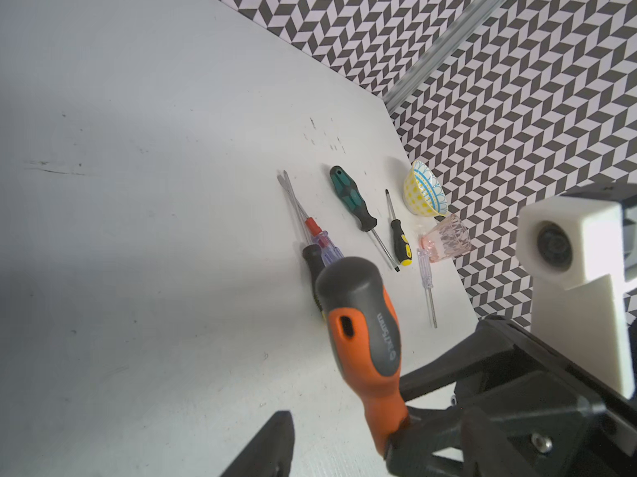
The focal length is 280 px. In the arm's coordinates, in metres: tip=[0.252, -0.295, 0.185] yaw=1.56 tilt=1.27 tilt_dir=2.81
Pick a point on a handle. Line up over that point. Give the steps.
Handle: at (362, 319)
Spot straight below the gripper: (186, 449)
Gap right in the image ≈ -0.010 m (measured in the arm's xy plane; from this camera angle, the point appears right of the landing spot)
Gap up in the image ≈ 0.026 m
Image right, in the arm's axes = (cos(yaw), sin(yaw)) = (cos(1.56), sin(1.56)) = (0.011, 1.000)
Image up, in the arm's axes = (-sin(yaw), cos(yaw)) = (-1.000, 0.011)
Move = gap right × image right + gap up × image up = -0.010 × (0.011, 1.000) + 0.026 × (-1.000, 0.011) = (-0.026, -0.010) m
Goal = tip + move = (0.252, -0.295) + (-0.026, -0.010) = (0.226, -0.305) m
Length of the move = √((-0.026)² + (-0.010)²) = 0.028 m
Lined up before the move (within 0.02 m)? 0.028 ≥ 0.02, so no
